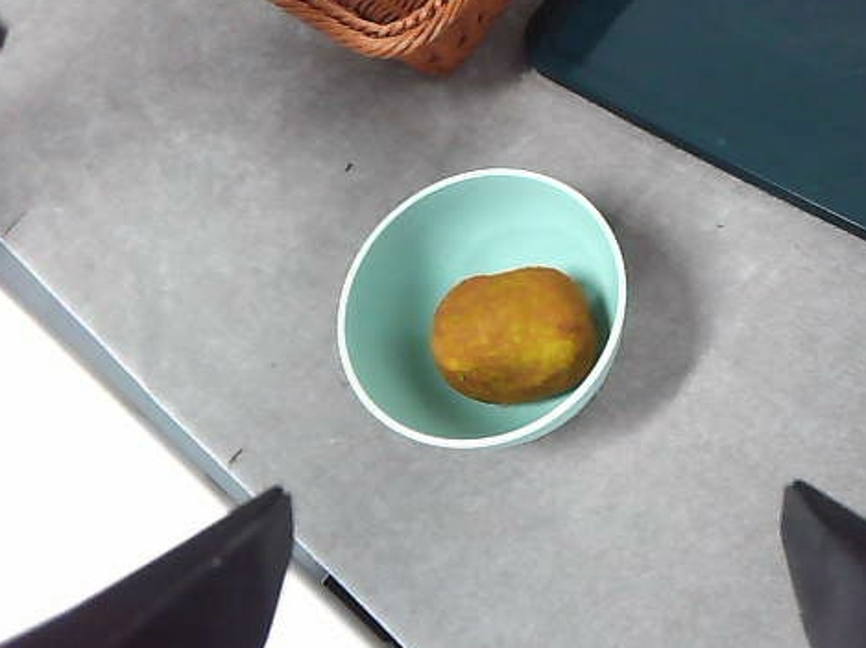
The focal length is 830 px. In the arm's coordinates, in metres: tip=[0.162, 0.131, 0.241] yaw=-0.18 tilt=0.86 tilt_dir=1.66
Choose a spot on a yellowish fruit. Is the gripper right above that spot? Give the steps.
Yellowish fruit: at (514, 335)
Going straight down, the gripper lands at: (702, 638)
Error right in the picture ~ -0.060 m
Error up in the picture ~ 0.108 m
Picture right, in the arm's axes = (cos(yaw), sin(yaw)) = (cos(-0.18), sin(-0.18)) = (0.984, -0.179)
Picture up, in the arm's axes = (-sin(yaw), cos(yaw)) = (0.179, 0.984)
Move = error right * picture right + error up * picture up = -0.060 * (0.984, -0.179) + 0.108 * (0.179, 0.984) = (-0.040, 0.117) m
New position = tip + move = (0.162, 0.131) + (-0.040, 0.117) = (0.122, 0.248) m
Distance to move = sqrt((-0.040)**2 + 0.117**2) = 0.124 m
Lined up (within 0.02 m)? 0.124 >= 0.02, so no
